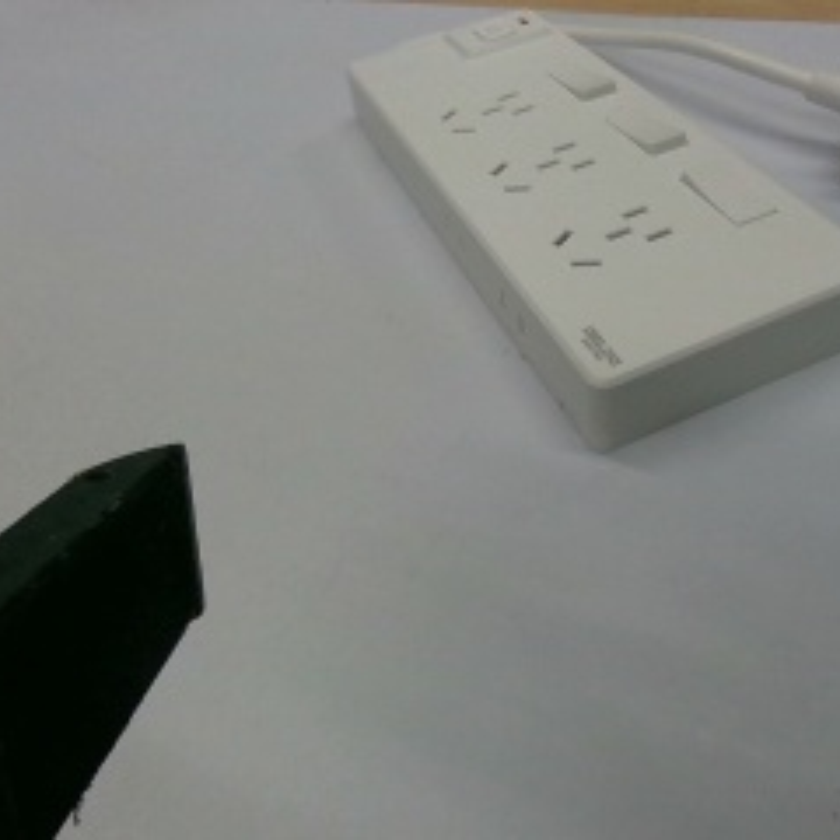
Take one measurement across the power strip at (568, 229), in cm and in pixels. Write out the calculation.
Real size ≈ 9.0 cm
Edges: (481, 293), (705, 132)
Size in the image = √((705 - 481)² + (293 - 132)²) = 276 px
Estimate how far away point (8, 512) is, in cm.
20.7
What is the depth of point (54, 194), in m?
0.324
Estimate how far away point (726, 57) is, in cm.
27.8
